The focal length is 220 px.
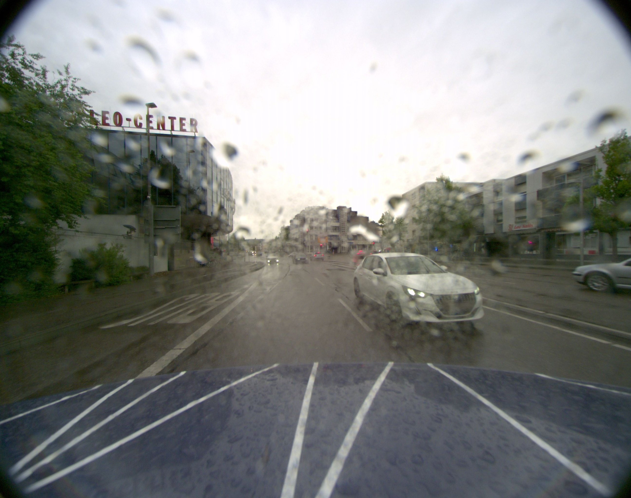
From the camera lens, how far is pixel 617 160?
1283cm

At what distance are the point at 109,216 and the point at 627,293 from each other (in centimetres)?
2906

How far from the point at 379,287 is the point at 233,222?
1133 inches

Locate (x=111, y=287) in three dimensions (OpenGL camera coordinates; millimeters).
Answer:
(-10753, -1869, -11595)

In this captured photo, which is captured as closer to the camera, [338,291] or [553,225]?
[338,291]

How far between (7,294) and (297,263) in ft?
75.1

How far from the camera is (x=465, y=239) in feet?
103

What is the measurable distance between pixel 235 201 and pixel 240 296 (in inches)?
984

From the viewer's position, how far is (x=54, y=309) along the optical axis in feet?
23.9

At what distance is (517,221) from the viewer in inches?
951

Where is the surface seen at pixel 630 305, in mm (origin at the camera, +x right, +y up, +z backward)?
(8228, -1415, -5810)

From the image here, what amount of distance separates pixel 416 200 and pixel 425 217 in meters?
20.7

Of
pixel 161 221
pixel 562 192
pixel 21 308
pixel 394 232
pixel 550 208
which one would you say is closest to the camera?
pixel 21 308

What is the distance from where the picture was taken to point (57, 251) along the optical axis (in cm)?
1034

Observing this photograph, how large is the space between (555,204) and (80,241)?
37.3 m

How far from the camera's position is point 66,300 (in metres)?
8.65

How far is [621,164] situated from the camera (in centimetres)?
1296

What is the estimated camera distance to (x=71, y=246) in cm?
1103

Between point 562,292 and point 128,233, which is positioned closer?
point 562,292

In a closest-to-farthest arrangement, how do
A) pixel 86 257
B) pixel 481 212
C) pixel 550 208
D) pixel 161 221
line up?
pixel 86 257 → pixel 161 221 → pixel 550 208 → pixel 481 212

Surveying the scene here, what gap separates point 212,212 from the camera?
68.7 feet

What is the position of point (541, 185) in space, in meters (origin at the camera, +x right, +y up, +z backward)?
(22.05, 6.45, -21.71)

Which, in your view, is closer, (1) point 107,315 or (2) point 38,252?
(1) point 107,315
